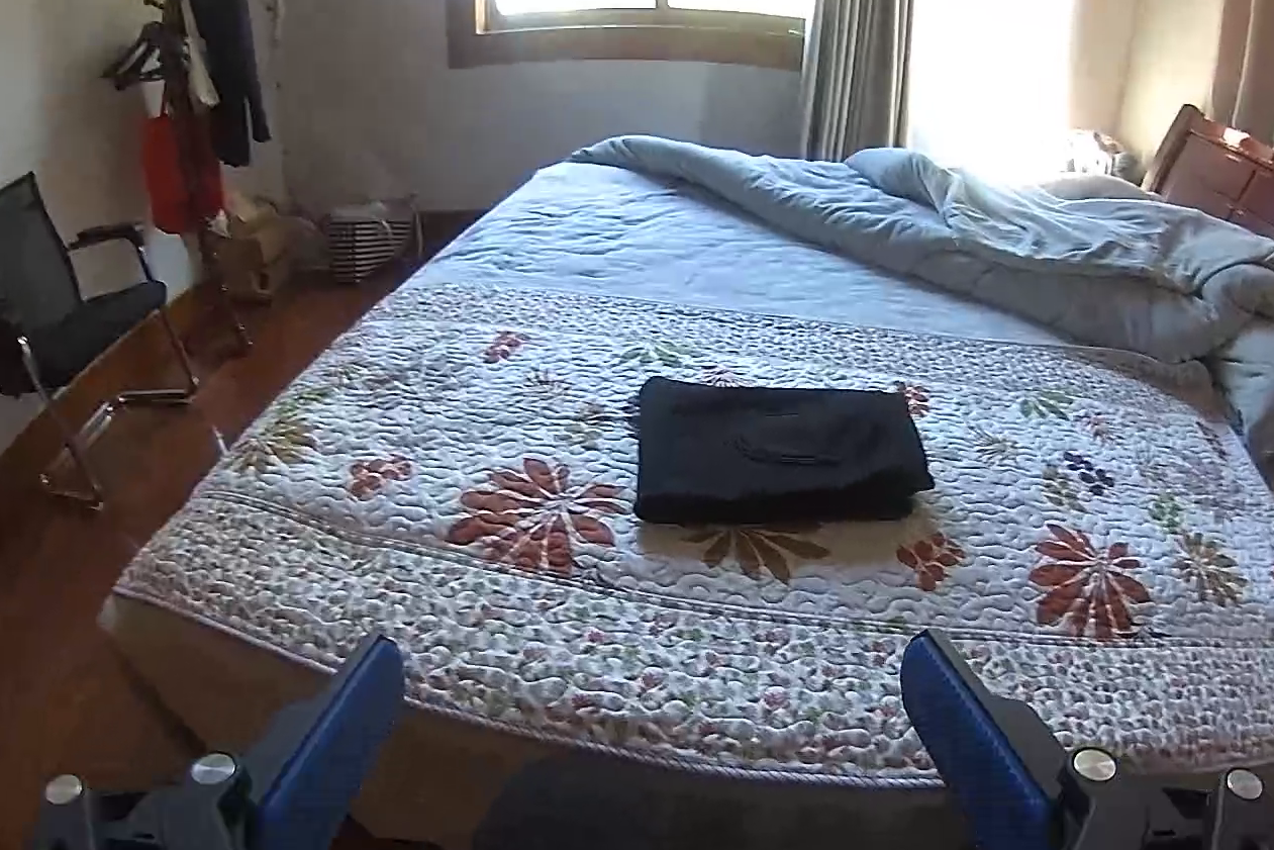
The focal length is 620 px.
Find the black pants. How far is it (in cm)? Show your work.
Pixel: (778, 461)
Opposite edges: (637, 450), (926, 455)
Size in the image = √((926 - 637)² + (455 - 450)²) = 289 px
Actual size ≈ 31.7 cm
Depth = focal length · actual size / size in the image = 620 · 31.7 / 289 = 68.0 cm
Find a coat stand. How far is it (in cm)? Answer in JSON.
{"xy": [187, 105], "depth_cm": 135.4}
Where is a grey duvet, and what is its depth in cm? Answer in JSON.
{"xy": [1005, 245], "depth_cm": 107.2}
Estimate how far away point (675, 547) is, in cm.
60.1
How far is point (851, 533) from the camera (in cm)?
62.1
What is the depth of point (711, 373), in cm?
87.1
